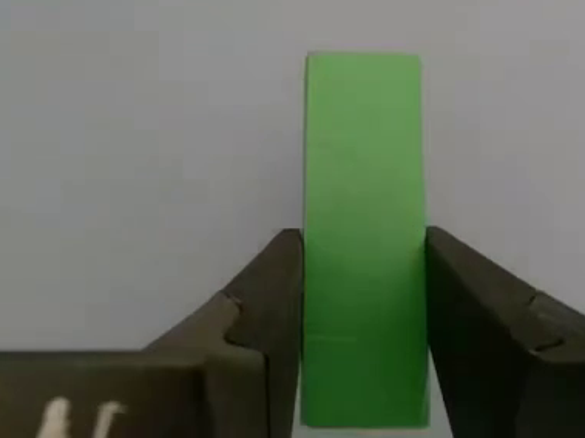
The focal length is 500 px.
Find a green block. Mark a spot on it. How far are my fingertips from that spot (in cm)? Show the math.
Where the fingertips would meet: at (358, 246), depth ≈ 10.9 cm
Green block: at (363, 381), depth ≈ 8.5 cm
Ahead = object depth − fingertip depth = 8.5 − 10.9 = -2.4 cm
Right of the fingertips ≈ -0.1 cm
Down from the fingertips ≈ 1.9 cm
Distance = √(ahead² + right² + down²) = √((-2.4)² + (-0.1)² + 1.9²) = 3.1 cm
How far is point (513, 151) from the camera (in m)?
0.149
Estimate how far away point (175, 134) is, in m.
0.143
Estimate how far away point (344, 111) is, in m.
0.096
